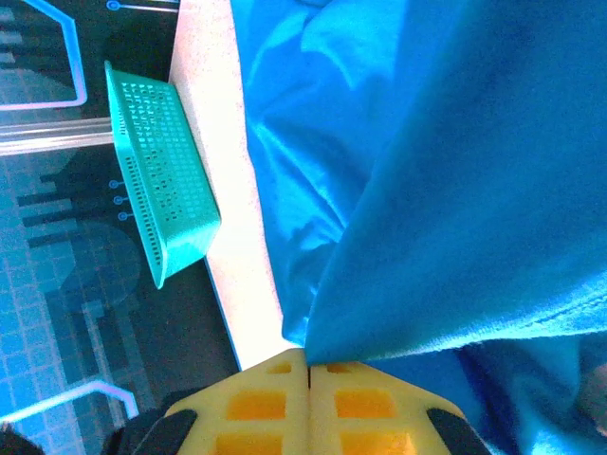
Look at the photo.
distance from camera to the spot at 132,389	703mm
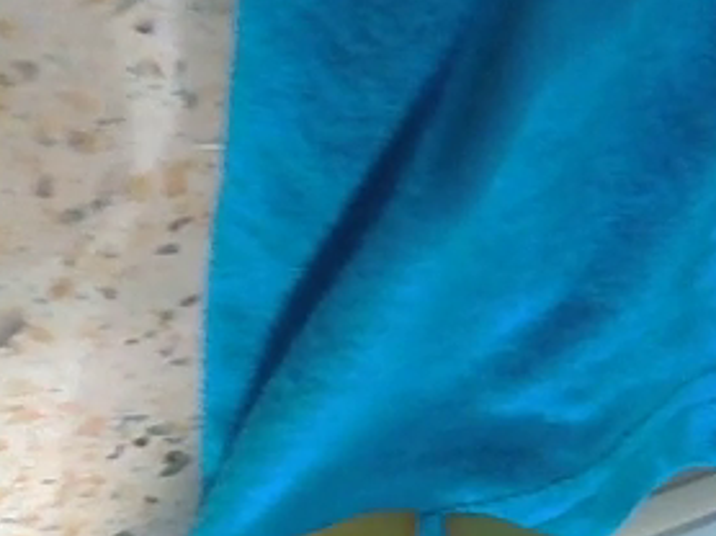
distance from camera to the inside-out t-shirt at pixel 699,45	119mm
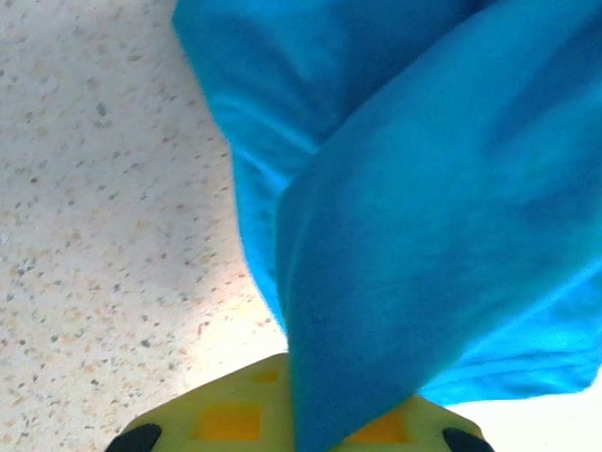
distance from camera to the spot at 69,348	192mm
